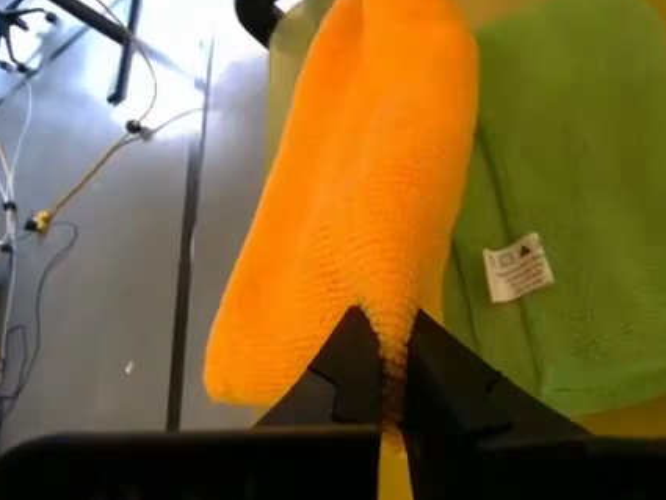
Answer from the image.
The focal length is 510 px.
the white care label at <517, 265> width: 2.2 cm.
